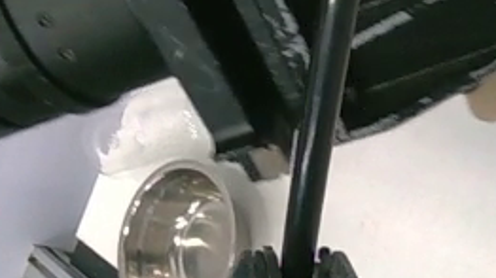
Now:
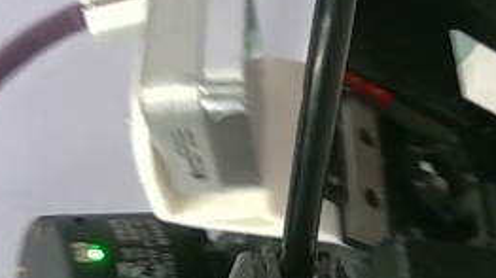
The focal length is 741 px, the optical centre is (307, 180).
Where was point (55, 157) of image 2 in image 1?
out of view
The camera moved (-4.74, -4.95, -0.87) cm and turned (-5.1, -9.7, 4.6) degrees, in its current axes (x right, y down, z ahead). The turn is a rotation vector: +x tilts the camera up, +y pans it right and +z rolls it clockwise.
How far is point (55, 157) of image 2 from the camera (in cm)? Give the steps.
Same point in image 1: out of view, so can't triangulate
Depth by eye ≈ 68.1 cm
